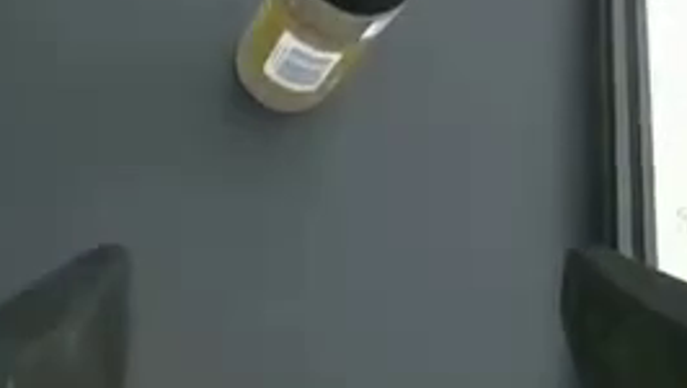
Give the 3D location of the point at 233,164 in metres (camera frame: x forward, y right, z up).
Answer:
(0.341, -0.045, 0.012)

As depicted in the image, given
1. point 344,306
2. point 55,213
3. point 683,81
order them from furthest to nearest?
point 683,81 > point 344,306 > point 55,213

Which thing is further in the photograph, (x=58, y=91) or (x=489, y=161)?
(x=489, y=161)

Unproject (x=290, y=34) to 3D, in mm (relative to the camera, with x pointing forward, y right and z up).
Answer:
(305, -20, 58)

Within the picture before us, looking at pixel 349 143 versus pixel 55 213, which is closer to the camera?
pixel 55 213

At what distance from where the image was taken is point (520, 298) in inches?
14.55

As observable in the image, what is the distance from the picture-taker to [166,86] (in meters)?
0.34

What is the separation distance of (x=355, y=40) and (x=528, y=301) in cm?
14.4

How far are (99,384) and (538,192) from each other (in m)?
0.32

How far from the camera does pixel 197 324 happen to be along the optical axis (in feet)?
1.04

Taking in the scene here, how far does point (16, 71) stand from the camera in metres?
0.32

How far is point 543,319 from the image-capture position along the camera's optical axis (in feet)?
1.22

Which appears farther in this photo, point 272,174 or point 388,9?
point 272,174

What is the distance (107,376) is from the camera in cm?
9.4

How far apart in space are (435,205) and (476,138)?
0.04 m

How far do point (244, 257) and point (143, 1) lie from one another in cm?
11.6

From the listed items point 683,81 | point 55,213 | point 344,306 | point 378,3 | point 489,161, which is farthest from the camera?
point 683,81

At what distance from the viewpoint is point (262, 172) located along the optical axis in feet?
1.13

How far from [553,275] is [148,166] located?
18.1 cm

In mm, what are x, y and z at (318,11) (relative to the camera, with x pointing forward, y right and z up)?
(286, -9, 62)

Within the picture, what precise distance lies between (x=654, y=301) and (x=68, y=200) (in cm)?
26.0

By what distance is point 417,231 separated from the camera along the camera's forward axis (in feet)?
1.19

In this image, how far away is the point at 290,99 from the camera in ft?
1.12
